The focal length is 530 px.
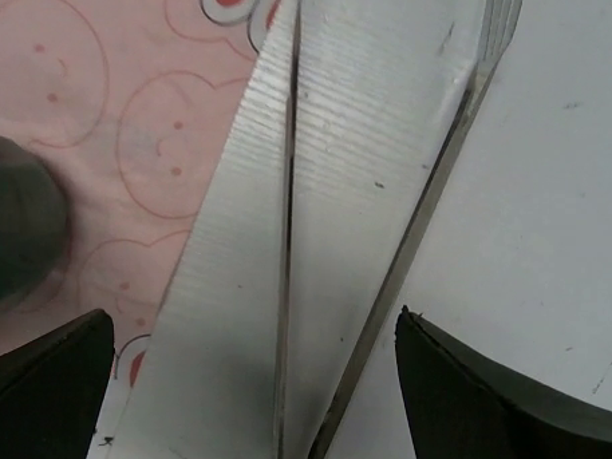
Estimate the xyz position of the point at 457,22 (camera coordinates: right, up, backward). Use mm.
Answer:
(66, 90, -238)

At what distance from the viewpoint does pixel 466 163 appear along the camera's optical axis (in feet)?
0.800

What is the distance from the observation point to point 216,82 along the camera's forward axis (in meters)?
0.233

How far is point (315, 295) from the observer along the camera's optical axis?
0.245 metres

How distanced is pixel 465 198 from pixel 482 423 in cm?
16.9

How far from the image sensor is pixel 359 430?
9.93 inches

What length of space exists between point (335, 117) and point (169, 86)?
7.4 cm

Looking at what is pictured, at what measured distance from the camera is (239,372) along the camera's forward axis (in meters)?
0.246

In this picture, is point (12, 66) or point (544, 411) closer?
point (544, 411)

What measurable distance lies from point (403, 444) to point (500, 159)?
143 mm

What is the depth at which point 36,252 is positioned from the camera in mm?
186

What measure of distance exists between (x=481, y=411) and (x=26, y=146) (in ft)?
0.717

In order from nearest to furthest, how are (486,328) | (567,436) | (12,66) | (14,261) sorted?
(567,436) → (14,261) → (12,66) → (486,328)

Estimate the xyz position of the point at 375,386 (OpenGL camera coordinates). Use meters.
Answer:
(0.033, -0.076, -0.251)

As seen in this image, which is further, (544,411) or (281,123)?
(281,123)

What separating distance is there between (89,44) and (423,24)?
0.478ft

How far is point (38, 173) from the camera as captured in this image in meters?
0.202

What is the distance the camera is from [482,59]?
24.0 cm

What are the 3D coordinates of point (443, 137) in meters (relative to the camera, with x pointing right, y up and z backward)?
(0.062, 0.041, -0.242)

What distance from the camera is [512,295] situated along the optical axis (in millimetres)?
251

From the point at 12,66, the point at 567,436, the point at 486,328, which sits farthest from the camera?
the point at 486,328

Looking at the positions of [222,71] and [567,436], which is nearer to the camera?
[567,436]
